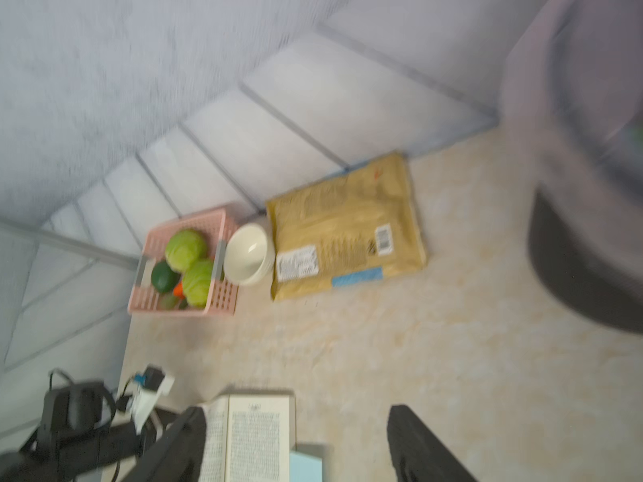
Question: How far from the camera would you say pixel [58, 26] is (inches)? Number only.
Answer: 11.1

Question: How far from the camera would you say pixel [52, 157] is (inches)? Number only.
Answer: 17.0

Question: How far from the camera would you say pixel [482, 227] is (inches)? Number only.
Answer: 16.0

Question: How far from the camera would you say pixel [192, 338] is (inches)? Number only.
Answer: 23.2

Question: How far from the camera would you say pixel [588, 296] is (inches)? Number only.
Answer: 12.9

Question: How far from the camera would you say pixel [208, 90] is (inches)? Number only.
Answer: 14.6

